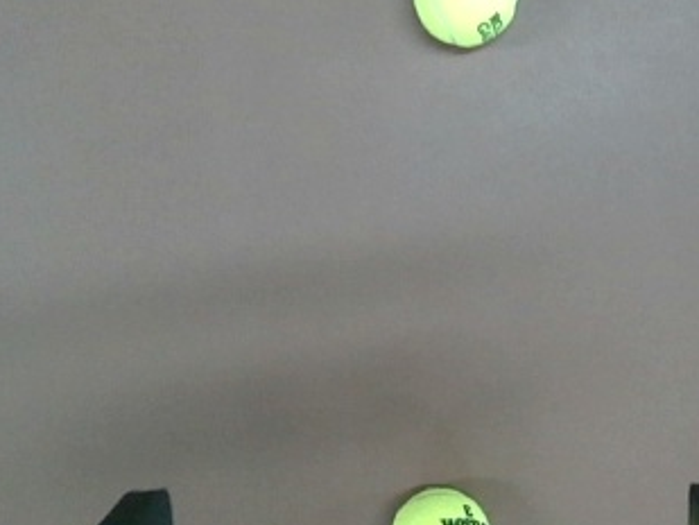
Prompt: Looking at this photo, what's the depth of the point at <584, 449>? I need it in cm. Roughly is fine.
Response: 61 centimeters

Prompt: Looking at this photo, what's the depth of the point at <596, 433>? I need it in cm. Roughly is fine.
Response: 61 centimeters

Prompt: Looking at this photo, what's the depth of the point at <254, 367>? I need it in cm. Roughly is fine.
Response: 64 centimeters

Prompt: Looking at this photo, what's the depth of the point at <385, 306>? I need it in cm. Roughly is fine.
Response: 62 centimeters

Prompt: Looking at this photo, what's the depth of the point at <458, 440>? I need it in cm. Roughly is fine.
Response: 62 centimeters

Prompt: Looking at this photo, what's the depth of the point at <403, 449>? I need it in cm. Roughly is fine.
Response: 63 centimeters

